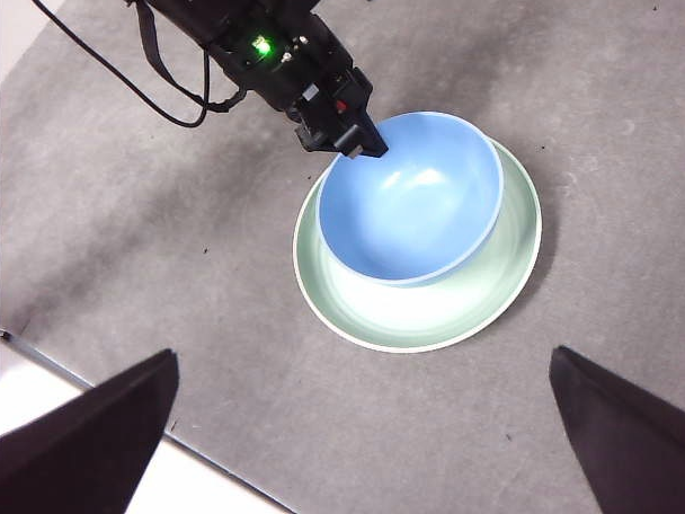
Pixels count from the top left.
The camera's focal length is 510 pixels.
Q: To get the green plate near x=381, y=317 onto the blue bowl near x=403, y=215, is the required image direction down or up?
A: up
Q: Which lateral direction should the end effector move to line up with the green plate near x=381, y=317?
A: right
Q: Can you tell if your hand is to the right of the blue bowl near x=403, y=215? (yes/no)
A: no
